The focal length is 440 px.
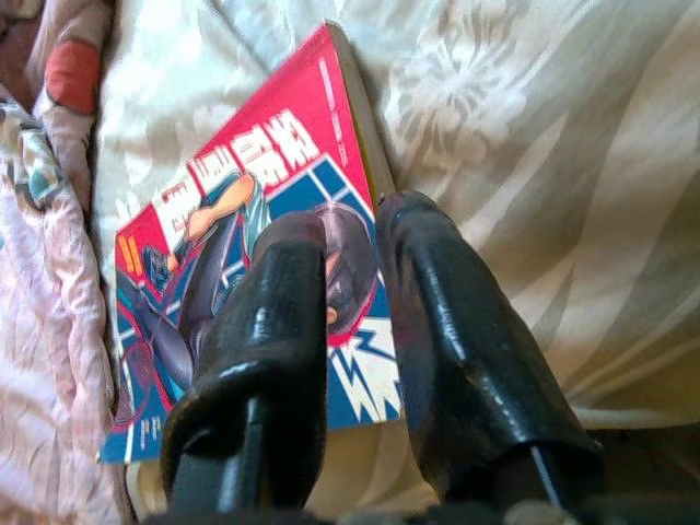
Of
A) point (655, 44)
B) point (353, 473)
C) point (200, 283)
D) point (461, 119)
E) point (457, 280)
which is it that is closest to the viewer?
point (457, 280)

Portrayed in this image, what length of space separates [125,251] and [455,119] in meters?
0.231

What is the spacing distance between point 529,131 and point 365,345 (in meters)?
0.082

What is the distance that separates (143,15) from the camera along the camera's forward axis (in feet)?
1.156

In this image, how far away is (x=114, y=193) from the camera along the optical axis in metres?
0.335

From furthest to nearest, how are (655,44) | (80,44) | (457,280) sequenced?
(80,44)
(655,44)
(457,280)

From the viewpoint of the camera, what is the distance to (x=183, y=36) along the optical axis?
0.293m

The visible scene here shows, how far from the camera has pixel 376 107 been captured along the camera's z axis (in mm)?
164

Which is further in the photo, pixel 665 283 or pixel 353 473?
pixel 353 473

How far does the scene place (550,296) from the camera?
0.424 feet

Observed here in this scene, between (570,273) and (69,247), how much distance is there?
0.341 meters

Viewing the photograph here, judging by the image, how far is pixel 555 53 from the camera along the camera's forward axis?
12.2cm

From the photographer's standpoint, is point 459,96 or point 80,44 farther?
point 80,44

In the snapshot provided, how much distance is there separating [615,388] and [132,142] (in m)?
0.332

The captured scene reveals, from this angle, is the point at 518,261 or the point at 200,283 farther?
the point at 200,283

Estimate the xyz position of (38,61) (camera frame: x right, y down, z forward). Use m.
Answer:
(-0.281, -0.180, 0.398)

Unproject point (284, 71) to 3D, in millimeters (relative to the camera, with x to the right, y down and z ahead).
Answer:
(-26, -79, 184)

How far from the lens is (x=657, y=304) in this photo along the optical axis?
0.121 metres

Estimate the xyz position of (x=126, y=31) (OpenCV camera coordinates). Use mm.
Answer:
(-191, -198, 377)

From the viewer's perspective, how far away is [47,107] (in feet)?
1.222

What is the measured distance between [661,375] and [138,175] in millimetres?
315

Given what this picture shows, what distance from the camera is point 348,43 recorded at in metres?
0.172

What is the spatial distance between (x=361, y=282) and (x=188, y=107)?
18.9cm
